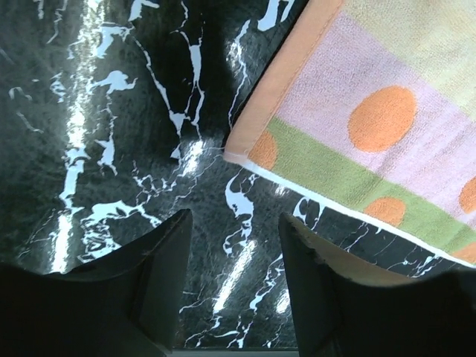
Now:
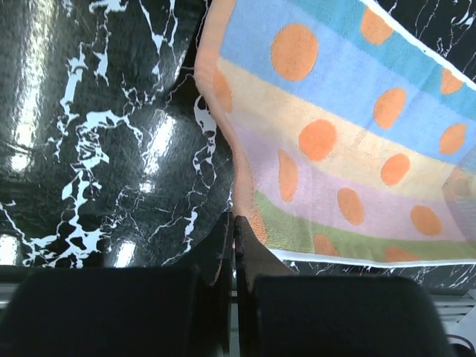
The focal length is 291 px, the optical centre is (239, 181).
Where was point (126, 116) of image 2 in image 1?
[140, 205]
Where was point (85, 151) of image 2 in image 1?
[93, 243]
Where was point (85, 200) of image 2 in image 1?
hidden
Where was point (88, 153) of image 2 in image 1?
[98, 244]
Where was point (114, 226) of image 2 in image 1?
hidden
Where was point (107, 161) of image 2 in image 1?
[120, 250]
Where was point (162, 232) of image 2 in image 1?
[187, 312]
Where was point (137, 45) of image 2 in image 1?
[151, 127]
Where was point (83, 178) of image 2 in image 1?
hidden
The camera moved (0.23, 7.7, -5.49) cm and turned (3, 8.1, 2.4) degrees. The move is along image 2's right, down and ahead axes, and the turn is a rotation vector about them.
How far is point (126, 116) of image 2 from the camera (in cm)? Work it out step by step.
In image 1: (140, 205)
Lens distortion: small
With the camera's turn undone = (140, 205) rotated by (-3, -8.1, -2.4) degrees = (92, 228)
Parallax in y = 228 - 116 = 112 px
Pixels from centre = 228 - 181 = 47 px
Depth = (focal length · move down - pixels from centre · move ahead) / parallax = (291 · 7.7 - 47 · (-5.49)) / 112 = (2240.7 - (-258.03)) / 112 = 2498.73 / 112 = 22.3 cm
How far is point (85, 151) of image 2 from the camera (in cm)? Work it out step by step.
In image 1: (93, 243)
Lens distortion: small
With the camera's turn undone = (93, 243) rotated by (-3, -8.1, -2.4) degrees = (38, 273)
Parallax in y = 273 - 151 = 122 px
Pixels from centre = 273 - 181 = 92 px
Depth = (focal length · move down - pixels from centre · move ahead) / parallax = (291 · 7.7 - 92 · (-5.49)) / 122 = (2240.7 - (-505.08)) / 122 = 2745.78 / 122 = 22.5 cm
